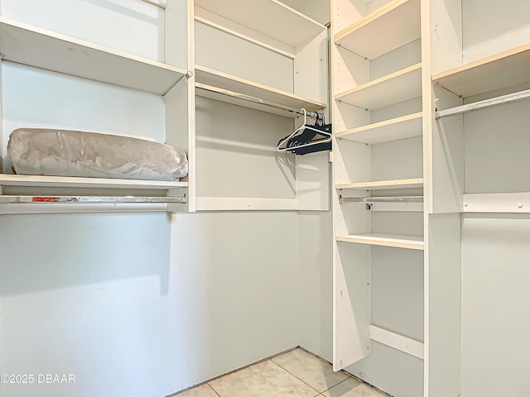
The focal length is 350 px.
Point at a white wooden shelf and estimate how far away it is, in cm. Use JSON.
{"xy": [248, 92], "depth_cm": 228.6}
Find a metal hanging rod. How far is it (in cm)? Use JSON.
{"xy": [255, 99], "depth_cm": 232.4}
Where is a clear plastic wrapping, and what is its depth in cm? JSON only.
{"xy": [93, 155], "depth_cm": 162.4}
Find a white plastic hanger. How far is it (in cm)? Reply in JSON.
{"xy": [301, 131], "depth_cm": 242.8}
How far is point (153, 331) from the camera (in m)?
2.163
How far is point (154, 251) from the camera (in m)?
2.169
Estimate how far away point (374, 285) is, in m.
2.324
